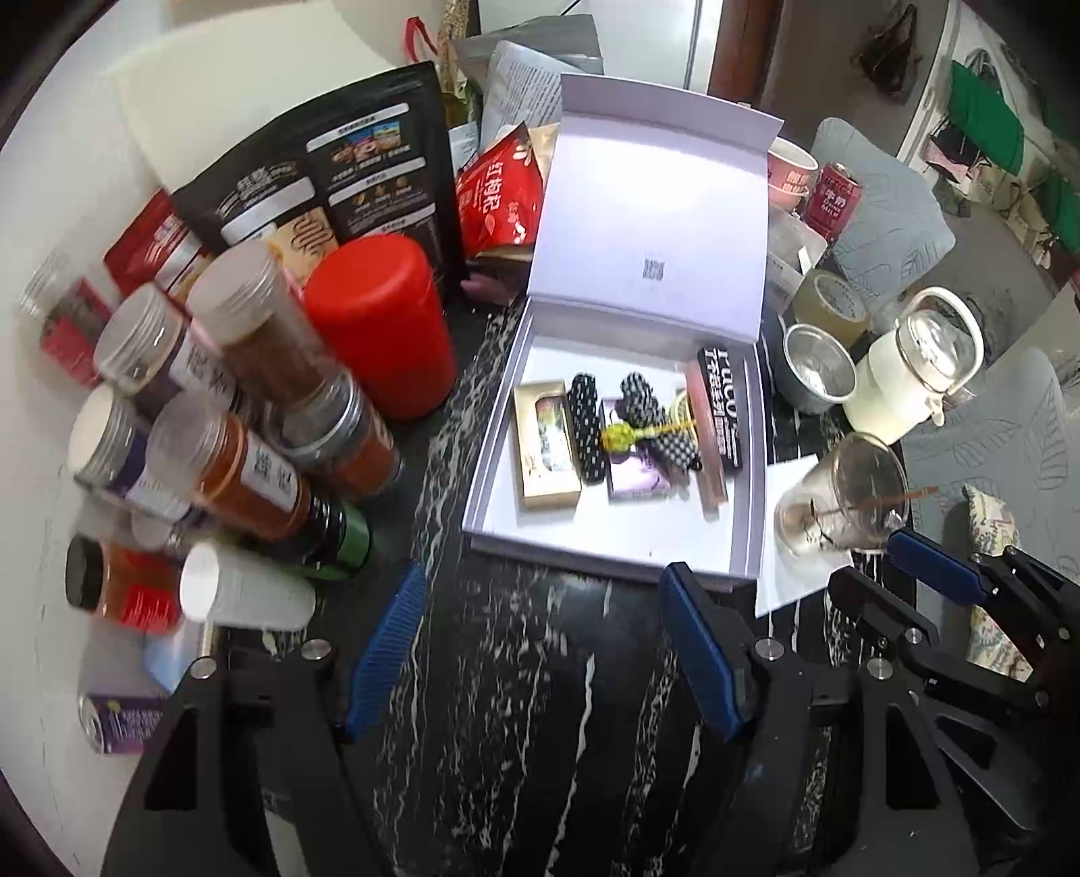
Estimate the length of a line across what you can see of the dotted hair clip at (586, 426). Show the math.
Actual size ≈ 10.1 cm
Endpoints: (579, 373), (594, 485)
Apparent size = √((594 − 579)² + (485 − 373)²) = 113 px
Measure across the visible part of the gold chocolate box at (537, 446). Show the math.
Actual size ≈ 4.2 cm
Endpoints: (515, 449), (569, 442)
Apparent size = √((569 − 515)² + (449 − 442)²) = 54 px
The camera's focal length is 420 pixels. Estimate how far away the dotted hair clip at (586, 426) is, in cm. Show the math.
Distance = focal length × actual size / apparent size = 420 × 10.1 / 113 = 37.5 cm
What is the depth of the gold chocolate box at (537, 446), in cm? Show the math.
Distance = focal length × actual size / apparent size = 420 × 4.2 / 54 = 32.7 cm
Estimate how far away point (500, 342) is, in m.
0.418
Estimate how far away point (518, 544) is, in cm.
28.7
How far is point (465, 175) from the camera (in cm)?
40.2
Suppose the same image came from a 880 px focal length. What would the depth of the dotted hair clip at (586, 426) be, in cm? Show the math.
Distance = focal length × actual size / apparent size = 880 × 10.1 / 113 = 78.7 cm
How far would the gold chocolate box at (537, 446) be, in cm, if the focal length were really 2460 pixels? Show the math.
Distance = focal length × actual size / apparent size = 2460 × 4.2 / 54 = 191.3 cm
